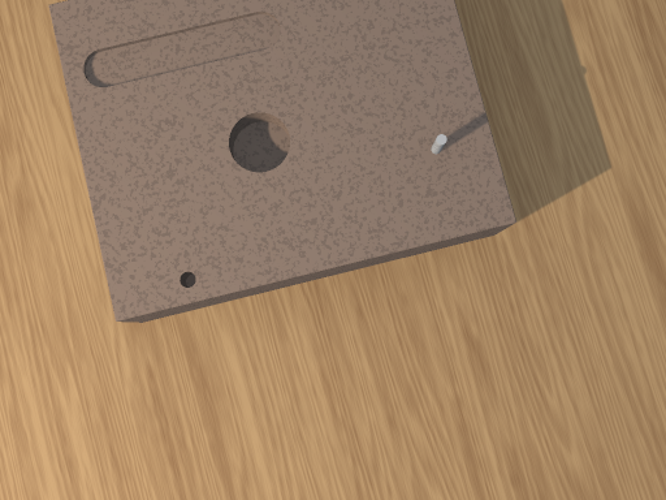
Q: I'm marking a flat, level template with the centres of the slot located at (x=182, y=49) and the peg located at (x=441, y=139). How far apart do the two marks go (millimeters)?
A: 149
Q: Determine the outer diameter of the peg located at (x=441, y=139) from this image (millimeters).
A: 5
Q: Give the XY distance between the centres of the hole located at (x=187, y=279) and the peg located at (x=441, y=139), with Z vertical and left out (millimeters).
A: 150
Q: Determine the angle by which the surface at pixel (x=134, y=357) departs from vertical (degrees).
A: 90
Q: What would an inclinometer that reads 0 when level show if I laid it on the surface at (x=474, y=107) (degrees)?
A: 0
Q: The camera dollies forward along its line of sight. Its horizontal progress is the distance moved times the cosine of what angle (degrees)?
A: 84
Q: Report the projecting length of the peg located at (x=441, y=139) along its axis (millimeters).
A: 20
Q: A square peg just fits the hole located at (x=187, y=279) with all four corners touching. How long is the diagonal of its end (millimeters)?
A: 9
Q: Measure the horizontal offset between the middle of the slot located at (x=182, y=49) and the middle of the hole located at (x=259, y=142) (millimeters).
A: 67
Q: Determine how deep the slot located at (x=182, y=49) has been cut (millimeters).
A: 3
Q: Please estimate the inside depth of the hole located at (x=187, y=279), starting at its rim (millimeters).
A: 16
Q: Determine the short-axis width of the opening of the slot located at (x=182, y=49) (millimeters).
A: 22
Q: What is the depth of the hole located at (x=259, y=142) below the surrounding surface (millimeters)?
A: 17
